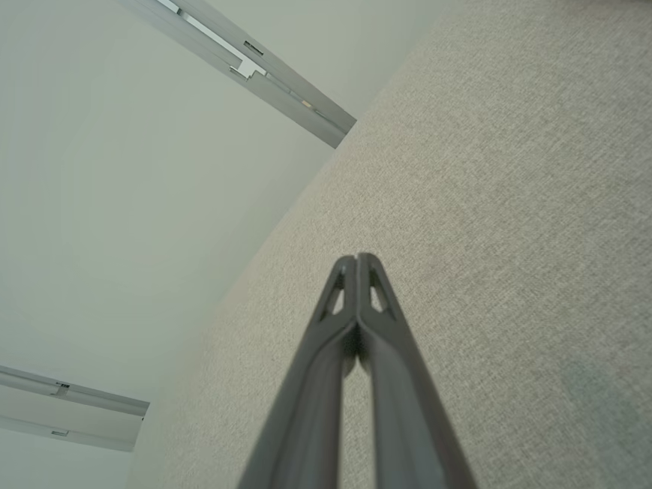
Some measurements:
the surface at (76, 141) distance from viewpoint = 0.509 metres
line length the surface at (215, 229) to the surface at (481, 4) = 0.529 metres
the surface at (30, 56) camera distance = 0.448 metres
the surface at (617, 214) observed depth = 0.147 metres
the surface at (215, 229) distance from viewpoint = 0.677 metres
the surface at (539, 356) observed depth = 0.152 metres
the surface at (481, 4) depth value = 0.313 metres
